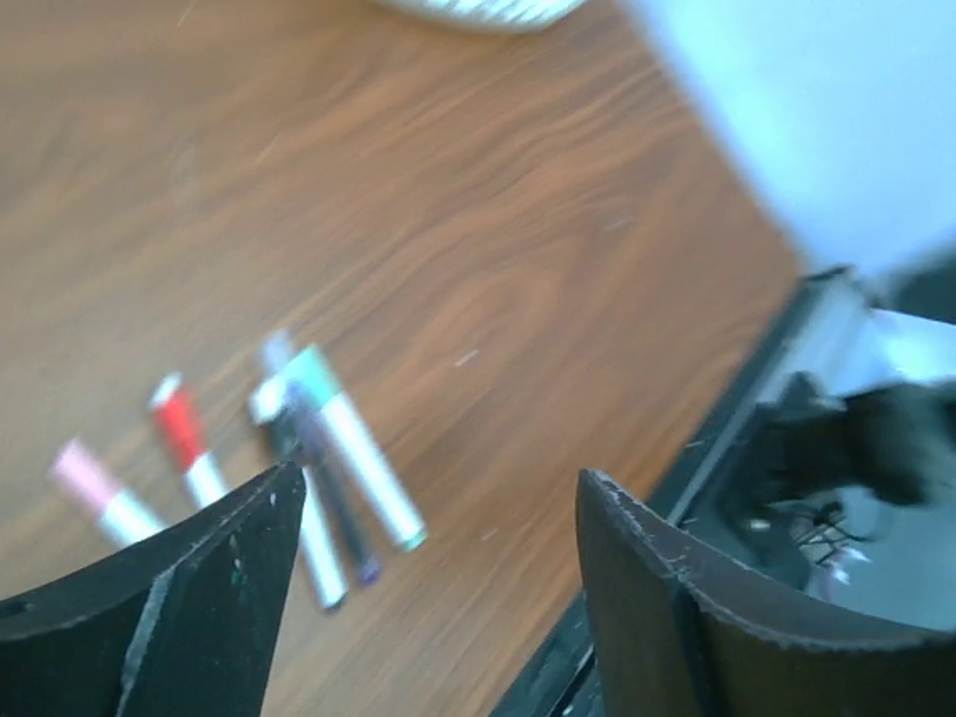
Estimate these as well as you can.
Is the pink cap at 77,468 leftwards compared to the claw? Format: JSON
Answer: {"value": true}
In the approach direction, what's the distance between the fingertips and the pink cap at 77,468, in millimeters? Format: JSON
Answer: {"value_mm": 84}
